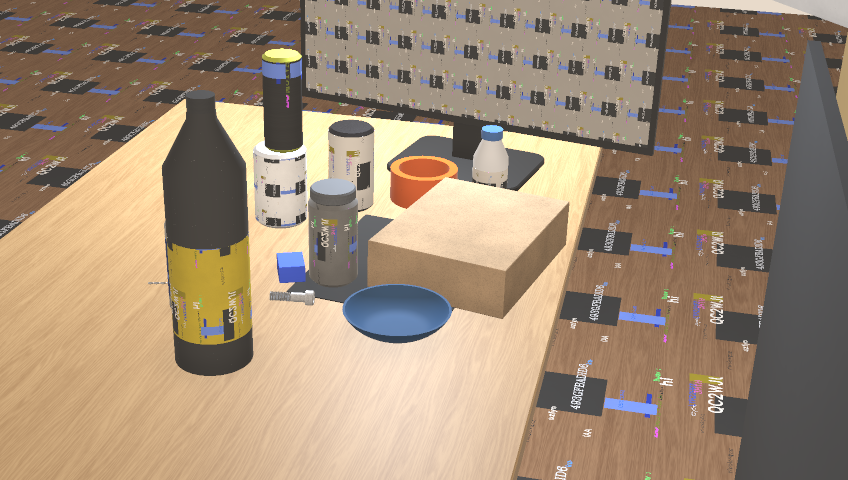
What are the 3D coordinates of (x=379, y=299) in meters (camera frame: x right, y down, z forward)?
(-0.054, 0.073, 1.467)

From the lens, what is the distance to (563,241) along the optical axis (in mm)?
1644

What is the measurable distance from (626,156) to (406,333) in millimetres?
2589

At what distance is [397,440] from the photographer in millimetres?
1226

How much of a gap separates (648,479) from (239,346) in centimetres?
121.7

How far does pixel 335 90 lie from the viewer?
6.435ft

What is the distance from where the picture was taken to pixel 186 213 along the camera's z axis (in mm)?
1247

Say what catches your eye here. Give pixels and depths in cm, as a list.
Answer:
- bolt (294, 297): 147.6 cm
- bottle (208, 244): 126.1 cm

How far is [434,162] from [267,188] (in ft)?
0.926

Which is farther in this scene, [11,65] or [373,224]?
[11,65]

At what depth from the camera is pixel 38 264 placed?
1565 millimetres

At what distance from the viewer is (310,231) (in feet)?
4.934

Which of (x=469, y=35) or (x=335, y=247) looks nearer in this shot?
(x=335, y=247)

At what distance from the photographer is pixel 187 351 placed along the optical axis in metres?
1.322

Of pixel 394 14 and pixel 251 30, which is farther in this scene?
pixel 251 30

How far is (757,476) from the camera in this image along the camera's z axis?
1.871 metres

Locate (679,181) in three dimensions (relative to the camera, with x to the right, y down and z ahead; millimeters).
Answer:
(788, -180, 3702)

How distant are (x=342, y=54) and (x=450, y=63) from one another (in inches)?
7.40
